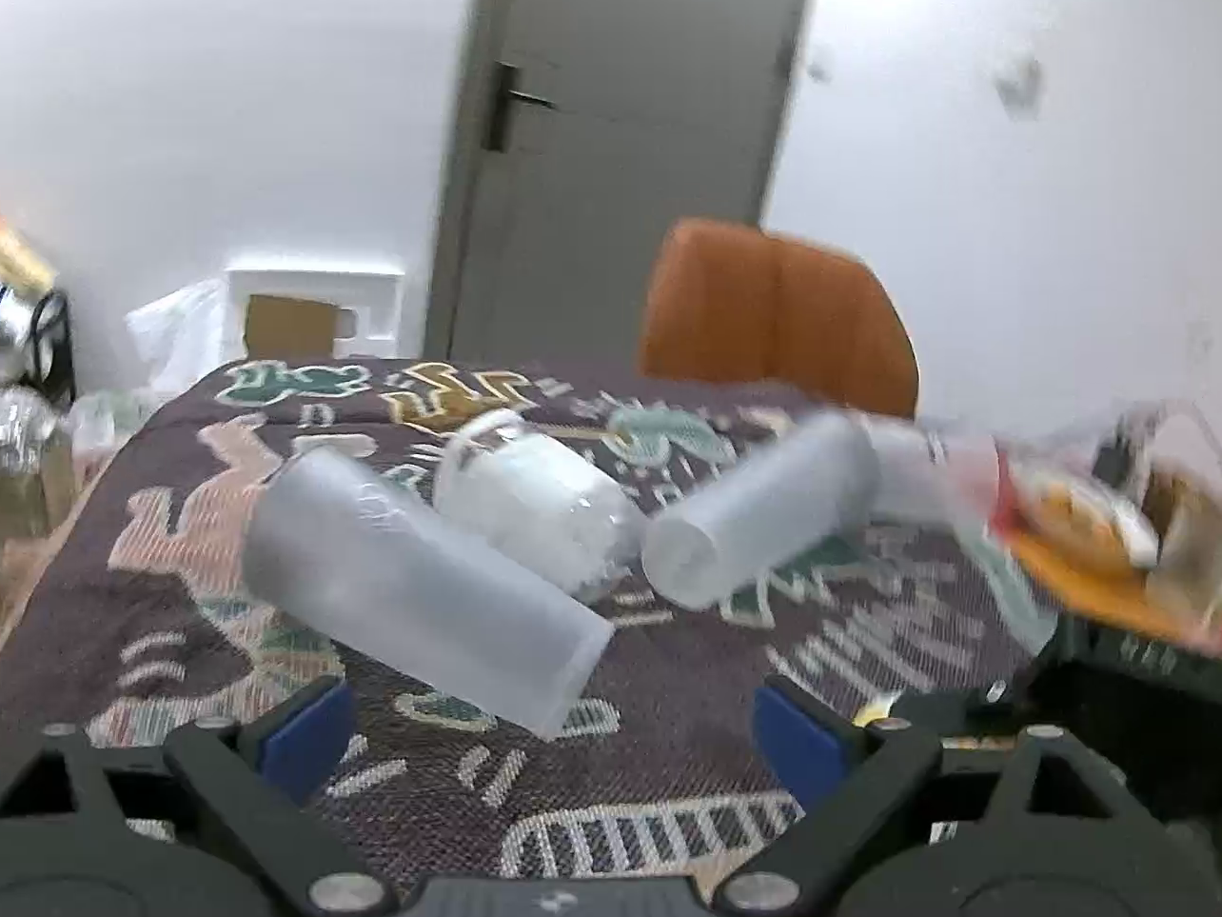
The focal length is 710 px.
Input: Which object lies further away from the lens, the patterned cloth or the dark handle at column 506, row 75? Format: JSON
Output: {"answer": "dark handle"}
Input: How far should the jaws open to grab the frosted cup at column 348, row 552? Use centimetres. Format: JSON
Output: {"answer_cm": 6.5}
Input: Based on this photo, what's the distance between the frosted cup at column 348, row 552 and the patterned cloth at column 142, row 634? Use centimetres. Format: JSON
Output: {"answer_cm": 11.6}
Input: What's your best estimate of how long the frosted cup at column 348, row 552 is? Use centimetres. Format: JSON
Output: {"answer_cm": 15.2}
